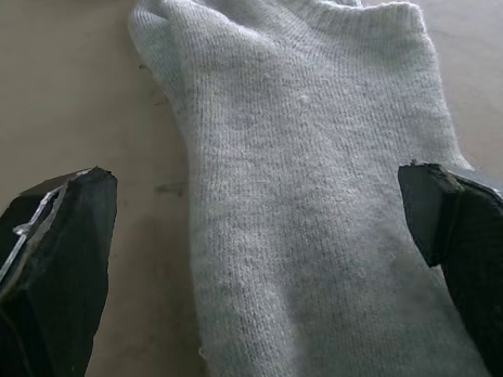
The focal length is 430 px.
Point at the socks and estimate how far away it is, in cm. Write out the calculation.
Pixel: (308, 155)
Edge pixels: (189, 210), (460, 150)
Size in pixels = sqrt((460 - 189)^2 + (210 - 150)^2) = 278 px
Physical size ≈ 7.8 cm
Depth = focal length * physical size / size in pixels = 430 * 7.8 / 278 = 12.1 cm
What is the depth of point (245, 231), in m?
0.101
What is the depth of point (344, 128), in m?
0.126
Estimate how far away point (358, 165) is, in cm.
11.7
